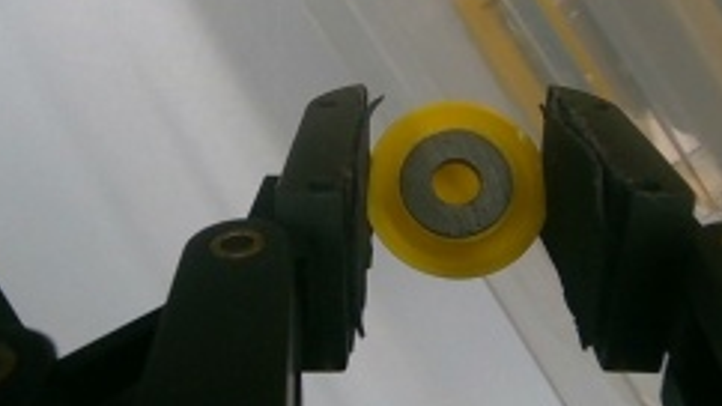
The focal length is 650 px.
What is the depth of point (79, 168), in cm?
39.2
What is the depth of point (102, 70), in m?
0.398
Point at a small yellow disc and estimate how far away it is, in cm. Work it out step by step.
Position in the image: (454, 207)
Edge pixels: (456, 102), (456, 276)
Size in the image = 276 - 102 = 174 px
Actual size: about 2.6 cm
Distance = focal length * actual size / size in the image = 650 * 2.6 / 174 = 9.7 cm
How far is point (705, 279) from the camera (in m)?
0.068
